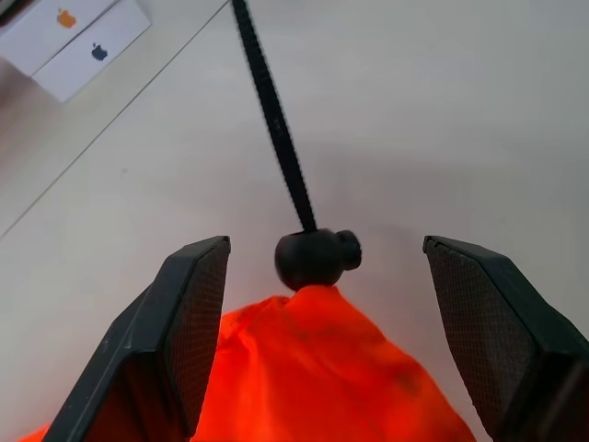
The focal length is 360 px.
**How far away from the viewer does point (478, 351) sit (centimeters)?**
7.5cm.

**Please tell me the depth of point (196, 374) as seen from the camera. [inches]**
2.8in.

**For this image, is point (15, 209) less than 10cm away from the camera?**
No.

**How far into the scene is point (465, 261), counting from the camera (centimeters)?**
8.0cm.

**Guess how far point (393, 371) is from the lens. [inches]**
3.9in.

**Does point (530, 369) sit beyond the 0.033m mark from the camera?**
Yes.

